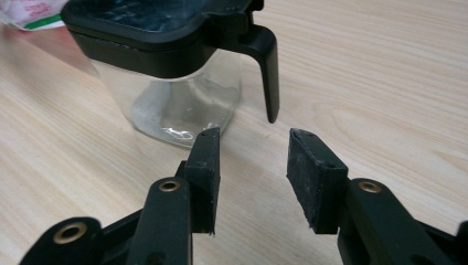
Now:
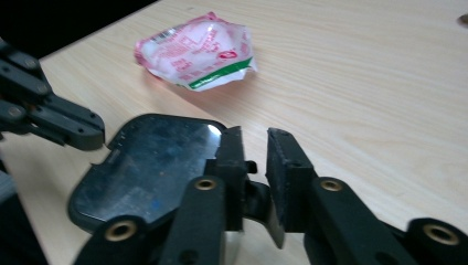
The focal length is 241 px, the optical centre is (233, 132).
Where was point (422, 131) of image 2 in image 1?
[303, 74]
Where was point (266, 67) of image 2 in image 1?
hidden
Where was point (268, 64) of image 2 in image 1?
hidden
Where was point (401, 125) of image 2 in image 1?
[284, 69]
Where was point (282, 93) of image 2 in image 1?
hidden
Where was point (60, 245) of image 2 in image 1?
out of view
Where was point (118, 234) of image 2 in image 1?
on the gripper
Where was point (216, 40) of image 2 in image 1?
out of view
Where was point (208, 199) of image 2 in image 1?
on the gripper
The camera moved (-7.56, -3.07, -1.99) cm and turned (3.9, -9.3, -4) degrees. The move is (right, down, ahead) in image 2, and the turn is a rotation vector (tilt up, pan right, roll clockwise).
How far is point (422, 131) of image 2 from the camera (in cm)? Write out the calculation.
In image 1: (303, 74)
Lens distortion: small
With the camera's turn undone = (303, 74) rotated by (-3.9, 9.3, 4) degrees = (350, 95)
Shift in x = 350 - 422 = -72 px
Pixels from centre = 350 - 233 = 117 px
Depth = (focal length · move right - pixels from centre · move ahead) / shift = (241 · (-7.56) - 117 · (-1.99)) / (-72) = (-1821.96 - (-232.83)) / (-72) = -1589.13 / (-72) = 22.1 cm
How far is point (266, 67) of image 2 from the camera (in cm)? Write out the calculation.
In image 1: hidden, so can't triangulate
Depth by eye ≈ 31.2 cm
